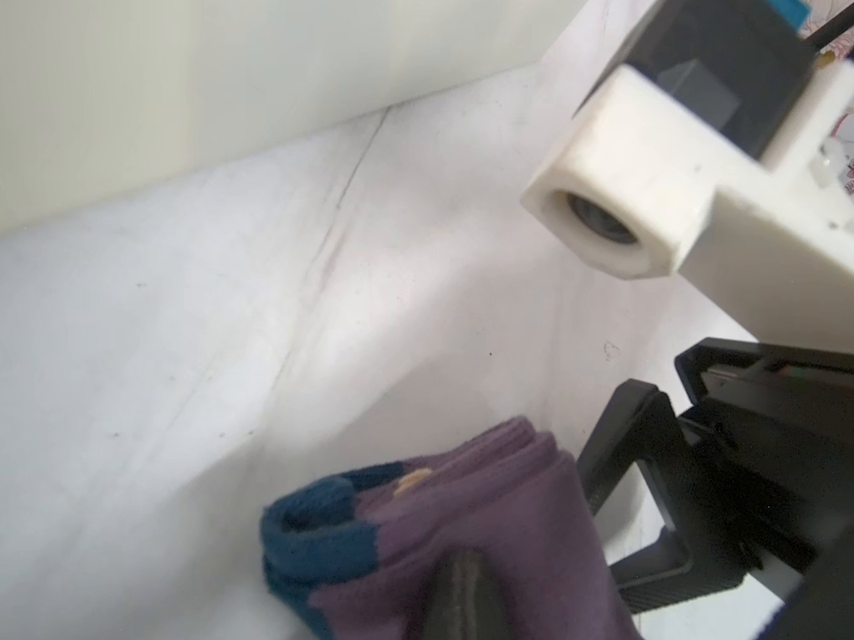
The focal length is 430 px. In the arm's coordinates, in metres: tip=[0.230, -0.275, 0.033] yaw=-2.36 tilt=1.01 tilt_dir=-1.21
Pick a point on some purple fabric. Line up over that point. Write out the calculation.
Purple fabric: at (521, 492)
Where the gripper would land: (403, 575)
Gap right in the image ≈ 0.010 m
Gap up in the image ≈ 0.017 m
Image right, in the arm's axes = (cos(yaw), sin(yaw)) = (cos(-2.36), sin(-2.36)) = (-0.710, -0.704)
Image up, in the arm's axes = (-sin(yaw), cos(yaw)) = (0.704, -0.710)
Move = gap right × image right + gap up × image up = 0.010 × (-0.710, -0.704) + 0.017 × (0.704, -0.710) = (0.005, -0.019) m
New position = tip + move = (0.230, -0.275) + (0.005, -0.019) = (0.235, -0.294) m
Distance to move = √(0.005² + (-0.019)²) = 0.01965 m
Lined up already (within 0.02 m)? 0.01965 < 0.02, so yes
